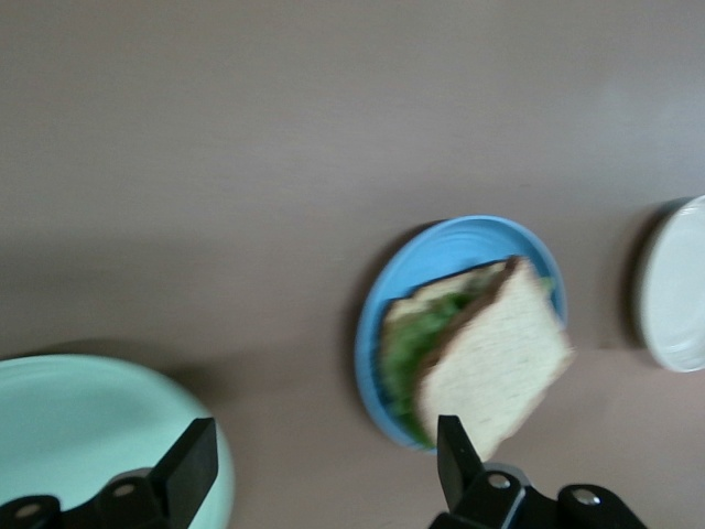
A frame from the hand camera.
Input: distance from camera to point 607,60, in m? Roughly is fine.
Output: about 0.40 m
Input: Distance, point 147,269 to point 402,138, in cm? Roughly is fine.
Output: about 20 cm
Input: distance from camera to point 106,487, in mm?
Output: about 108 mm
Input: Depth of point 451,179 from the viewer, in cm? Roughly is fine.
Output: about 35 cm
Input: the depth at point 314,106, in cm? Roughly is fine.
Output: about 30 cm
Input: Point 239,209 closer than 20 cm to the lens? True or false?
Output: false
